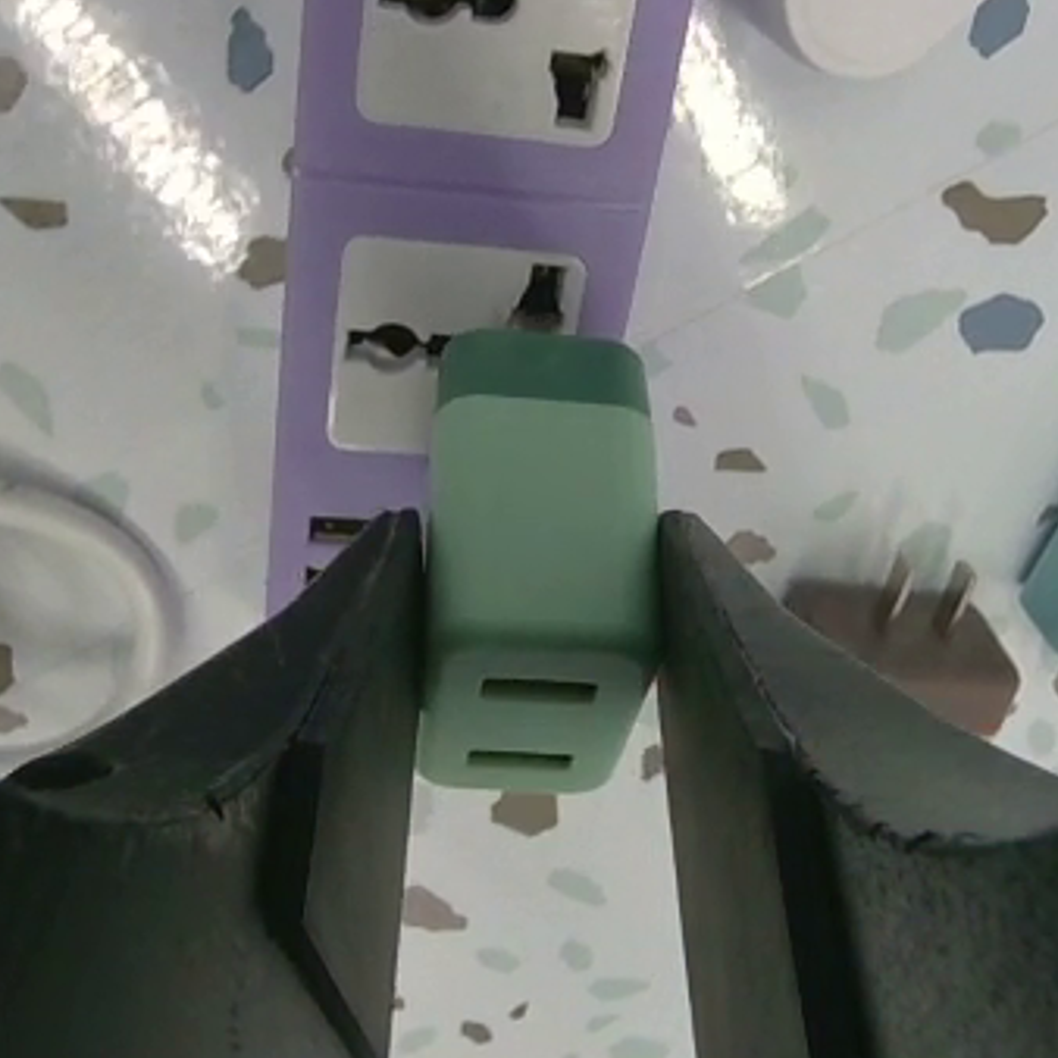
Would the teal plug at pixel (543, 458) need a longer hook than the brown plug at pixel (924, 640) to pull it in to the camera? No
With scissors working up from the picture's bottom, which of the teal plug at pixel (543, 458) or the brown plug at pixel (924, 640) do they reach first? The brown plug
Sliding the brown plug at pixel (924, 640) straight sideways out of the frame, which way is the shorter trip, left or right? Right
Assuming the lens faces south, is the brown plug at pixel (924, 640) east or west of the teal plug at pixel (543, 458)? West
Rebuilding this photo as paper cutout layers, should the brown plug at pixel (924, 640) be placed in front of the teal plug at pixel (543, 458)? No
